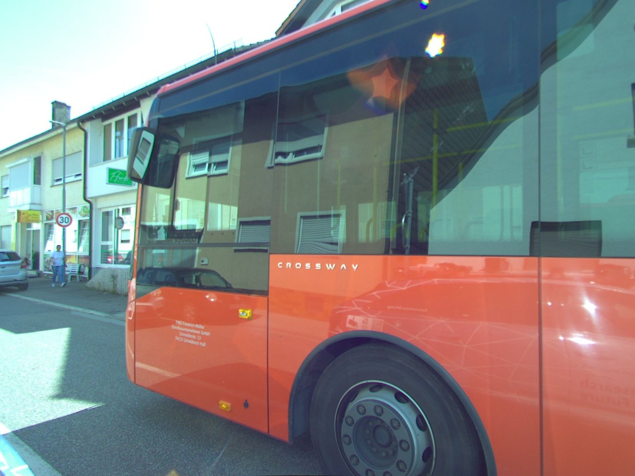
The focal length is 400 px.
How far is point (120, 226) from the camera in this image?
57.3 ft

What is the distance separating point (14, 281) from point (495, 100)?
16.3 m

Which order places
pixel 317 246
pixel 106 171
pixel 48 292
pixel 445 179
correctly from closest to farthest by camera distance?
pixel 445 179 < pixel 317 246 < pixel 106 171 < pixel 48 292

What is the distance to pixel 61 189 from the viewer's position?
17961 millimetres

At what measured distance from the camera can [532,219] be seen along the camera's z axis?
172 cm

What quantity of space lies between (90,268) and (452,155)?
1703 centimetres

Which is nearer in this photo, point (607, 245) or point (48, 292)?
point (607, 245)

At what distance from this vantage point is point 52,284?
1494cm

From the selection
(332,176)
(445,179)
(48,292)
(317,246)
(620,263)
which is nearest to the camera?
(620,263)

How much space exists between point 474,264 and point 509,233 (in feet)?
0.68

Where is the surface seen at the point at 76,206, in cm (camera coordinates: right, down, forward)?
(-1067, -135, 1706)

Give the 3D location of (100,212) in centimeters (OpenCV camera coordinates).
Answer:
(-900, -103, 1604)

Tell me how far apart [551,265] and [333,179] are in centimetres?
178

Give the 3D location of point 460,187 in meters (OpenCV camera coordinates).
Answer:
(0.66, -0.22, 1.85)

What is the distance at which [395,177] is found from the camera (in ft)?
6.87

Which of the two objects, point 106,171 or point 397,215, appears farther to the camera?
point 106,171

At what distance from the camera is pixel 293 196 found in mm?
2582

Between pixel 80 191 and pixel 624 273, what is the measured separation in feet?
62.9

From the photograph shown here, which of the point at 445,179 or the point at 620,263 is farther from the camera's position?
the point at 445,179

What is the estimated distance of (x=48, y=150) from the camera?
18945mm

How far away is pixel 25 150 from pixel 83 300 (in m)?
13.8

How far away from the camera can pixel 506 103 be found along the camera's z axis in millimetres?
1704

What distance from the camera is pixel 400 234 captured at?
79.3 inches
